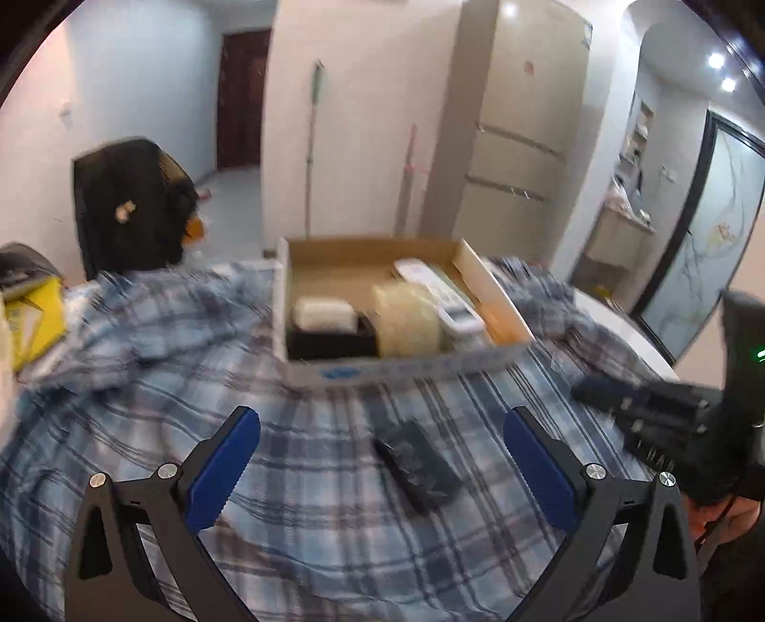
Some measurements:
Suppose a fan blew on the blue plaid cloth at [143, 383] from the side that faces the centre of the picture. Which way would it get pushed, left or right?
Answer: left
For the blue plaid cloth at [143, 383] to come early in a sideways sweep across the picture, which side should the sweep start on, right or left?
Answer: left
